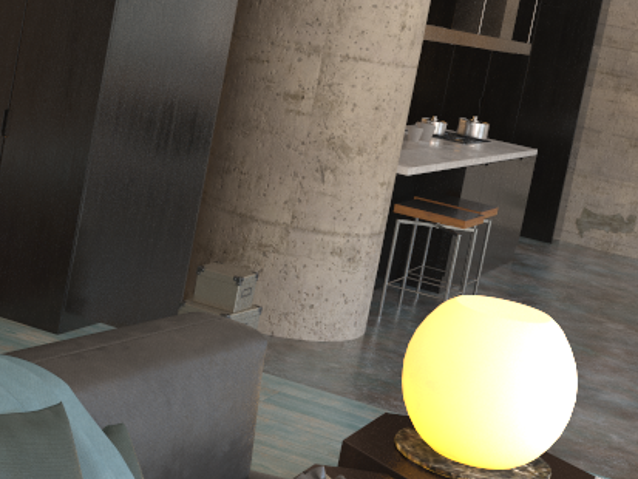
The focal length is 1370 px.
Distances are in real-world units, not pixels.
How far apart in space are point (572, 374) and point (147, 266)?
237cm

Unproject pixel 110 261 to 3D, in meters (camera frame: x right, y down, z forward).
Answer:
(-0.80, 0.08, 5.23)

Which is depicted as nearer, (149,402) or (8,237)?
(149,402)

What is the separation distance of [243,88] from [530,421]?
420 centimetres

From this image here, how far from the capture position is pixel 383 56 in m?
7.31

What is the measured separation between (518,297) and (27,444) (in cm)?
822

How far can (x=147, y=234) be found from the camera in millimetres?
5461

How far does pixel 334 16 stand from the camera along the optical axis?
7.17 m

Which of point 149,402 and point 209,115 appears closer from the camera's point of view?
point 149,402

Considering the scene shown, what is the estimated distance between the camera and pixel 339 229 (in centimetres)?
743

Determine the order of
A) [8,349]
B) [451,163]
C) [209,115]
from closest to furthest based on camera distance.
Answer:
[8,349]
[209,115]
[451,163]

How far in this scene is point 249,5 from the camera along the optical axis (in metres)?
7.39

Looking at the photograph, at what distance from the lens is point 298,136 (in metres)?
7.28

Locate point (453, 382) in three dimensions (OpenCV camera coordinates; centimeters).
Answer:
(34, 36, 351)

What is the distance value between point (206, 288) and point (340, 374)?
1.87 metres

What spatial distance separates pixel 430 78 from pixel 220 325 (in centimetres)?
1057

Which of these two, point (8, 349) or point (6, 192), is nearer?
point (8, 349)

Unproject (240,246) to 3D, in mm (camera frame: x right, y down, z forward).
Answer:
(-428, 35, 7441)

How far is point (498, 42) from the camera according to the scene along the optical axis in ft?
33.5

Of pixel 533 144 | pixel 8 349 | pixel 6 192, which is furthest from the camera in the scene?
pixel 533 144

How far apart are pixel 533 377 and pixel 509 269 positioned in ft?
24.9

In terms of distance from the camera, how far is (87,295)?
16.8ft

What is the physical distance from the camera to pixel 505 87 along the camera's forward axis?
42.3 ft
